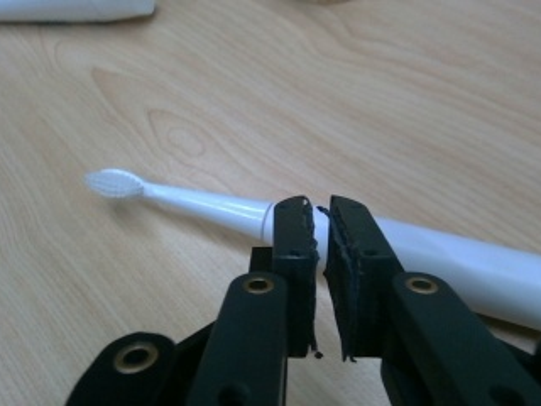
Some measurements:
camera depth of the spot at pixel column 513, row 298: 10.2 centimeters
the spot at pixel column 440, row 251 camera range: 11.5 centimeters
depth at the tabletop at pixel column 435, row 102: 18.7 centimeters
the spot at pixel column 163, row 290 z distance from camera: 15.1 centimeters
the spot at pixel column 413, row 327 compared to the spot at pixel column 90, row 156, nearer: the spot at pixel column 413, row 327
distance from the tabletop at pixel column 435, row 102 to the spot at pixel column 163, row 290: 16.0 centimeters
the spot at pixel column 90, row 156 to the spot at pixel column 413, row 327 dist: 18.0 centimeters
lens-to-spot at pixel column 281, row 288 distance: 6.8 centimeters
